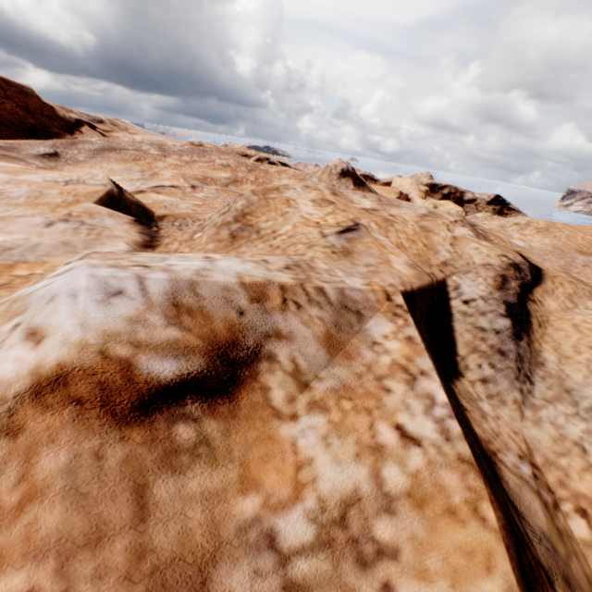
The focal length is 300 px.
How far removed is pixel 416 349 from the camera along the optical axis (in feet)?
11.8

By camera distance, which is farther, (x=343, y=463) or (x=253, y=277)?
(x=253, y=277)

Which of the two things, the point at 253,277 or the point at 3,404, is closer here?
the point at 3,404

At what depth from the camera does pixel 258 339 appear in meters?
3.30

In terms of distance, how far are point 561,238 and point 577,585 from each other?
51.6 feet

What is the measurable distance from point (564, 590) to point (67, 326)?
4970 millimetres

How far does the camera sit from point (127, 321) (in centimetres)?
283

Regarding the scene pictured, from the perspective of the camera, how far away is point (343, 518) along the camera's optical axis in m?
2.36

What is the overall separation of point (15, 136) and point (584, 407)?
121ft

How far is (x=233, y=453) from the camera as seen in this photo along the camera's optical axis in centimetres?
252

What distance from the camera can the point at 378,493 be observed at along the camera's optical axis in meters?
2.46

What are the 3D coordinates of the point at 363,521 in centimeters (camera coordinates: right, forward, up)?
(54, 233, -178)

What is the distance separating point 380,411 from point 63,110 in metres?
44.6

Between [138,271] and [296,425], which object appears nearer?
[296,425]

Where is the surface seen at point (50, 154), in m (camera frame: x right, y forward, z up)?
(-13.09, 15.77, 7.57)

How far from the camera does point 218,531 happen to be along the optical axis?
2129 mm

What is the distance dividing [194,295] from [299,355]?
135 cm

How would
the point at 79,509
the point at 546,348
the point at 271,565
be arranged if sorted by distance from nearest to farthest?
the point at 79,509 < the point at 271,565 < the point at 546,348

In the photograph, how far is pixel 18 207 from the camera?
678 centimetres

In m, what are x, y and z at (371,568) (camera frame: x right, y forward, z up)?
(0.54, 2.13, -1.96)

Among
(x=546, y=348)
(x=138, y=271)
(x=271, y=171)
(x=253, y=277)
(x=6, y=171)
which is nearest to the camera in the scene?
(x=138, y=271)

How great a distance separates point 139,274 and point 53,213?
18.6ft

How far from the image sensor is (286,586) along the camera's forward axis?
2.07m
